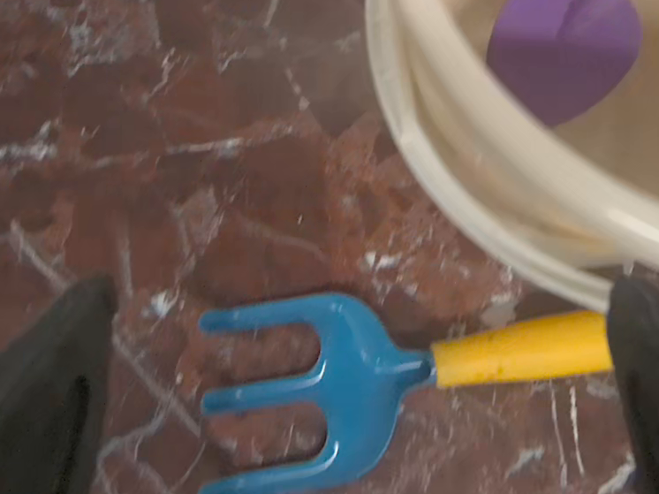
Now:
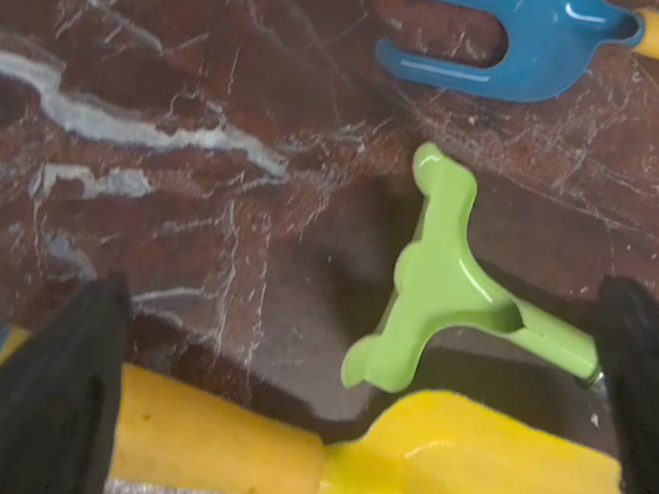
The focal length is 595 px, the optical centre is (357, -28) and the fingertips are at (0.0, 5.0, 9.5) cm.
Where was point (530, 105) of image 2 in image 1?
[363, 476]
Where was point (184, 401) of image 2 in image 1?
out of view
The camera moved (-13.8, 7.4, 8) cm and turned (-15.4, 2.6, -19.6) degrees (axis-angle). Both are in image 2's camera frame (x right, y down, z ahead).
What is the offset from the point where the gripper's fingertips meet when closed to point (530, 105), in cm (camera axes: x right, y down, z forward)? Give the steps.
Same point in image 1: (363, 476)
Lens distortion: small
With the camera's turn undone = (363, 476) rotated by (15.4, -2.6, 19.6) degrees = (218, 226)
Parallax in x = 218 - 530 = -312 px
Pixels from centre = 218 - 357 = -139 px
Depth = (focal length × move right - pixels from centre × move ahead) / parallax = (595 × (-13.8) - (-139) × 8) / (-312) = (-8211 - (-1112)) / (-312) = -7099 / (-312) = 22.8 cm
Right of the camera ≈ 6.6 cm
Down from the camera ≈ 4.8 cm
Offset = (right, down, depth) - fingertips = (6.6, 4.8, 22.8) - (0.0, 5.0, 9.5) = (6.6, -0.2, 13.3) cm
Is that point where the fingertips would close? no
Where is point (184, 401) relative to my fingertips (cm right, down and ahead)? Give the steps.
Same point in image 1: out of view, so can't triangulate
Depth ≈ 16.9 cm
Right of the camera ≈ -4.9 cm
Down from the camera ≈ 11.4 cm
Offset = (right, down, depth) - fingertips = (-4.9, 11.4, 16.9) - (0.0, 5.0, 9.5) = (-4.9, 6.4, 7.4) cm
Is that point where the fingertips would close? no
